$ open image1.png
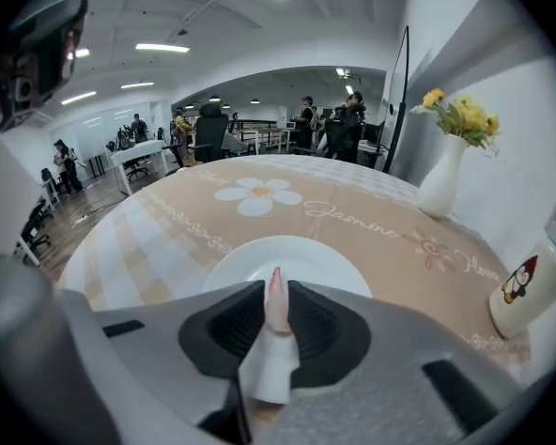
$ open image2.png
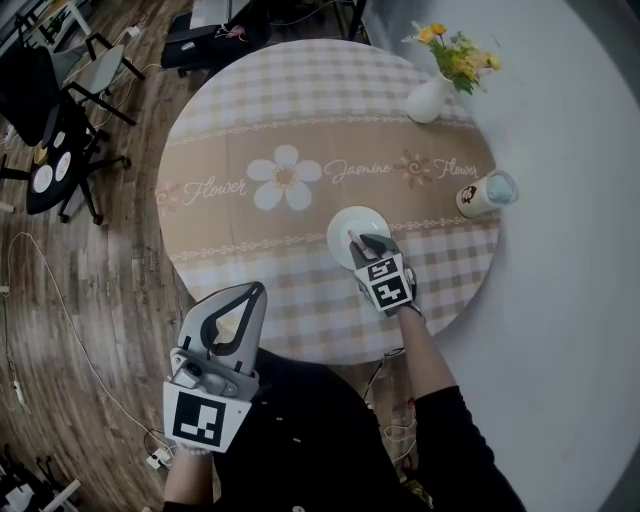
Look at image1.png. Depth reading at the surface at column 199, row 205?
Around 0.25 meters.

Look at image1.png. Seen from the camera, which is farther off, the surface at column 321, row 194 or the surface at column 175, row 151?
The surface at column 175, row 151.

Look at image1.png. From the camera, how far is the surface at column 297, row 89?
Around 3.55 meters.

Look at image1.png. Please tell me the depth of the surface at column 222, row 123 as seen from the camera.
Around 1.23 meters.

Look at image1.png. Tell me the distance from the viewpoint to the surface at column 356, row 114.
Around 0.81 meters.

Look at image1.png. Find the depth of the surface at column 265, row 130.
Around 3.22 meters.

